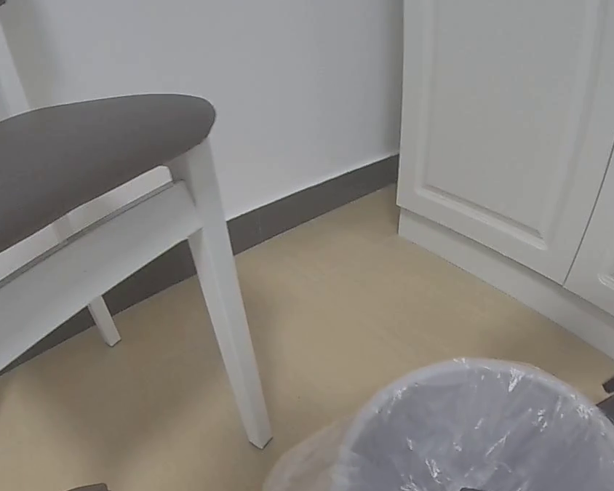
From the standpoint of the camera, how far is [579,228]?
0.549 meters

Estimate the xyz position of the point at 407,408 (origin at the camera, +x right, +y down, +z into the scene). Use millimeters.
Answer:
(83, 128, 279)

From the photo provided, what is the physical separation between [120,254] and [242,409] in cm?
28.2

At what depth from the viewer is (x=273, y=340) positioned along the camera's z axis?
64.4cm

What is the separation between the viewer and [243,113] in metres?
0.764

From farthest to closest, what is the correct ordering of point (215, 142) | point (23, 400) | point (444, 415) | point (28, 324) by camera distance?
point (215, 142) > point (23, 400) > point (444, 415) > point (28, 324)

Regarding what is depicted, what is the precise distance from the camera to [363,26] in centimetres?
86.8

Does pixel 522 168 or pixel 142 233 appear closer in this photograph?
pixel 142 233

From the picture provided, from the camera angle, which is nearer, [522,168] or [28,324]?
[28,324]

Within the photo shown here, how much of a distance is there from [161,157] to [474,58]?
1.935 feet

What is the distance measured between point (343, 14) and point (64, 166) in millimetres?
847

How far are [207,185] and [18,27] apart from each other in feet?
1.606

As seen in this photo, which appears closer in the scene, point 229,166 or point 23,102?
point 23,102

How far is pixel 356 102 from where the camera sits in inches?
37.78

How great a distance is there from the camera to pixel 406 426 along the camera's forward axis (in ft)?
0.923

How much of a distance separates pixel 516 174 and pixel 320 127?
0.471 meters

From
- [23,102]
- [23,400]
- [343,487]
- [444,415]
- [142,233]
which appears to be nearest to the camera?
[343,487]

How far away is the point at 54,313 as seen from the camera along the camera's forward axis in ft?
0.620

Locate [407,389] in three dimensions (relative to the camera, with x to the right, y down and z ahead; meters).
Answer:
(0.080, 0.110, 0.275)

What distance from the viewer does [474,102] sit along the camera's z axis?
24.56 inches

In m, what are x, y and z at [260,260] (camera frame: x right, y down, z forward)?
(-0.106, 0.032, 0.863)

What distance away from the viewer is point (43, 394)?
1.771 ft

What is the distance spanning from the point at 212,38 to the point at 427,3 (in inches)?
15.28
